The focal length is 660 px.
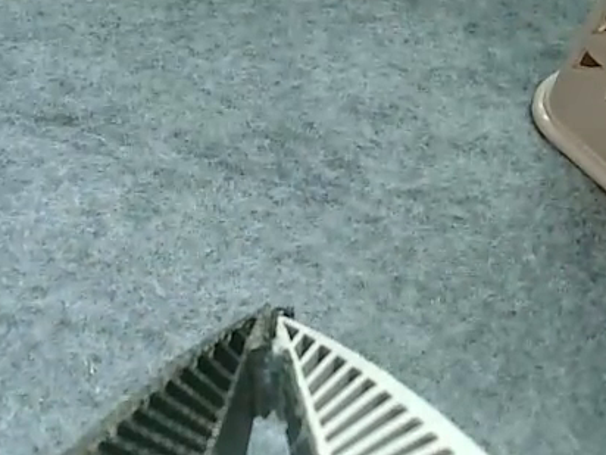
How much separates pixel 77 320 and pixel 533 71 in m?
0.18

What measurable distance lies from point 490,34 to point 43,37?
0.543 ft

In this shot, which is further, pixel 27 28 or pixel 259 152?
pixel 27 28

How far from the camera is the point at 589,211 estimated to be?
21.4cm

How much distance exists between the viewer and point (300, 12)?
0.25 meters

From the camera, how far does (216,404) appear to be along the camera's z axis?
0.10 m

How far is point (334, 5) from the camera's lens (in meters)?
0.26

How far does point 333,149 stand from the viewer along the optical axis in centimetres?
22.3

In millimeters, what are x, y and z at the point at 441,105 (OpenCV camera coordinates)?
(49, -43, 234)

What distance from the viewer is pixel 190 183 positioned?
21.5cm

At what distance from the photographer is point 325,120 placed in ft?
0.75

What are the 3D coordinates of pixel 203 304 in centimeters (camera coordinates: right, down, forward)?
(-2.9, 2.2, 19.5)

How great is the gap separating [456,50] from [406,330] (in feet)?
0.37

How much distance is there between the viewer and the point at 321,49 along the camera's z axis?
245mm

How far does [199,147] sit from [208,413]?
135mm

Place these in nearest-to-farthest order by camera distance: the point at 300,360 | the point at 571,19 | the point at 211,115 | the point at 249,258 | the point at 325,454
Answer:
the point at 325,454 → the point at 300,360 → the point at 249,258 → the point at 211,115 → the point at 571,19

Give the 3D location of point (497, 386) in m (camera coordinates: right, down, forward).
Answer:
(0.054, 0.044, 0.186)

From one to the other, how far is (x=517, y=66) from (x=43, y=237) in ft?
0.57

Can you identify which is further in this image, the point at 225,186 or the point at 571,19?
the point at 571,19

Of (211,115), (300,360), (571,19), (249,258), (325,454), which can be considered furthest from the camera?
(571,19)

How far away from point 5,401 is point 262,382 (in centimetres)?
9.6

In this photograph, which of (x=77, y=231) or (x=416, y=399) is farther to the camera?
(x=77, y=231)

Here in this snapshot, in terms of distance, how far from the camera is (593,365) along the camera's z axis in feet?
0.62
